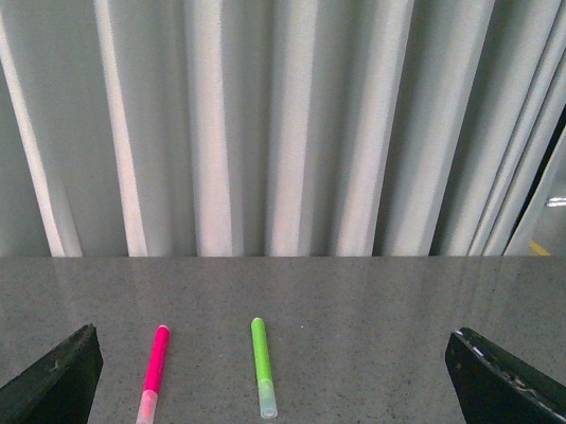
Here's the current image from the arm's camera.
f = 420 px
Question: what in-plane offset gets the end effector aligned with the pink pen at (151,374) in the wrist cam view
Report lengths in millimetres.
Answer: 92 mm to the left, then 266 mm down.

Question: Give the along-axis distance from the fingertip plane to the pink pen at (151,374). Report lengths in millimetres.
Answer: ~235 mm.

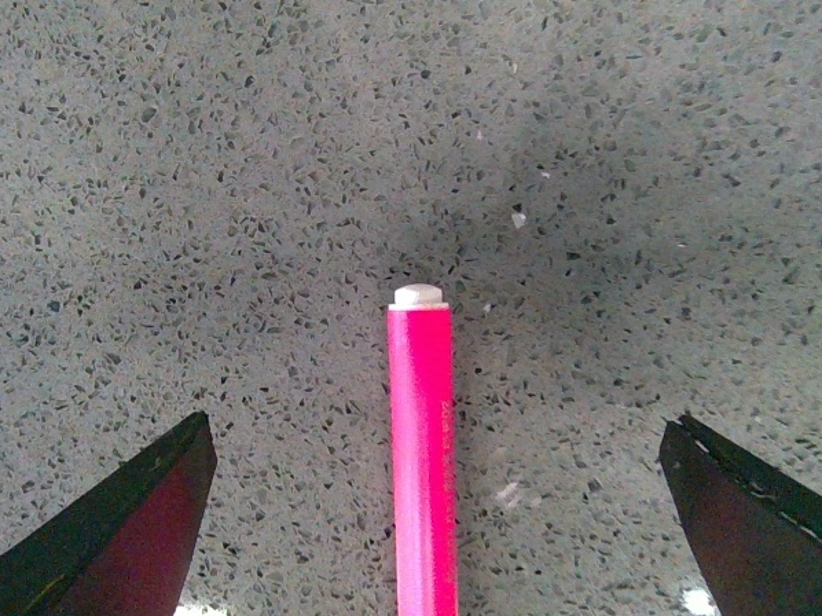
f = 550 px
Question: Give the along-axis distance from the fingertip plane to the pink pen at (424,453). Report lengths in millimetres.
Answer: ~22 mm.

